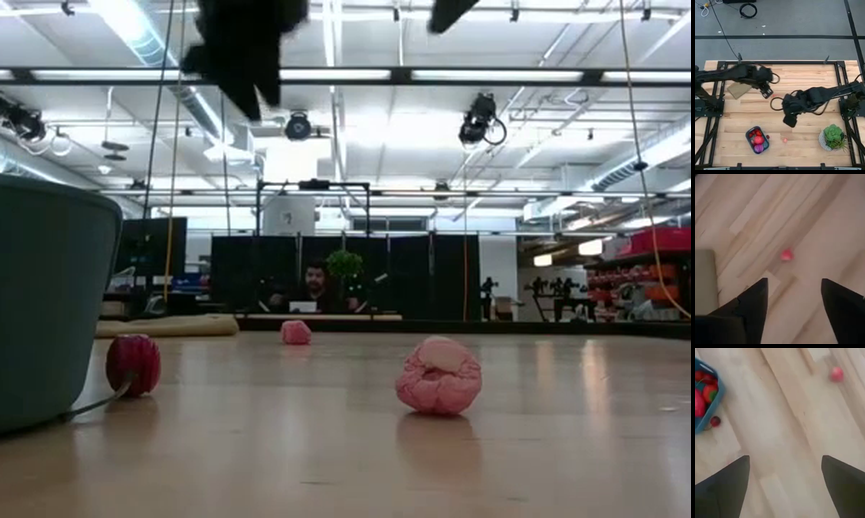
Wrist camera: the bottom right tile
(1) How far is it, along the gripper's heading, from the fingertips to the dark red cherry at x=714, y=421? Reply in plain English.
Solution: I'd say 225 millimetres.
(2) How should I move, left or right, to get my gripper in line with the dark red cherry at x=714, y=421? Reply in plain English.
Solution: Pretty sure it's left.
